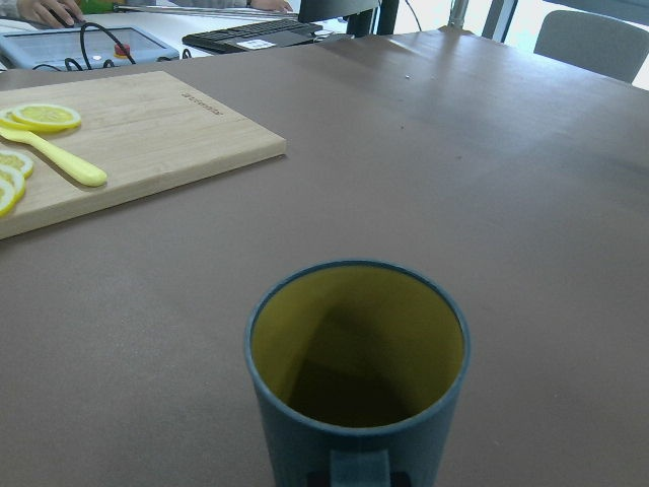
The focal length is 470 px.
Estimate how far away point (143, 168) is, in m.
0.410
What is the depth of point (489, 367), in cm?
30.9
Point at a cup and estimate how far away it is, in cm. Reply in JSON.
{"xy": [339, 418], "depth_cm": 22.7}
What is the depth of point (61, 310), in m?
0.291
